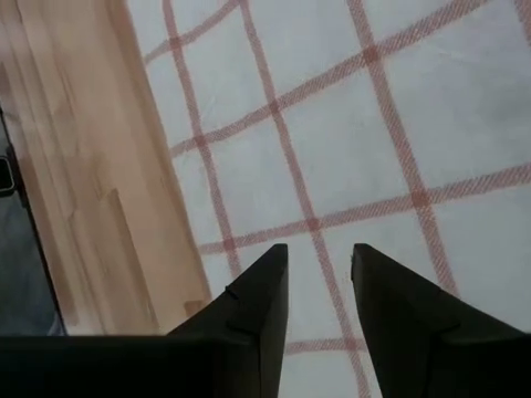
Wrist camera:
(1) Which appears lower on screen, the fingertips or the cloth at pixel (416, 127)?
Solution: The fingertips are lower in the photo.
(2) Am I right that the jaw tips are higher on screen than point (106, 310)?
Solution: Yes.
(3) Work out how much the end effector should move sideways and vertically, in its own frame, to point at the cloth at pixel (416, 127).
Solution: The gripper should go 1.6 in to the right and 1.3 in up.
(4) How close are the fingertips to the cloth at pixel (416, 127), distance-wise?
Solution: 3.0 in in a straight line.
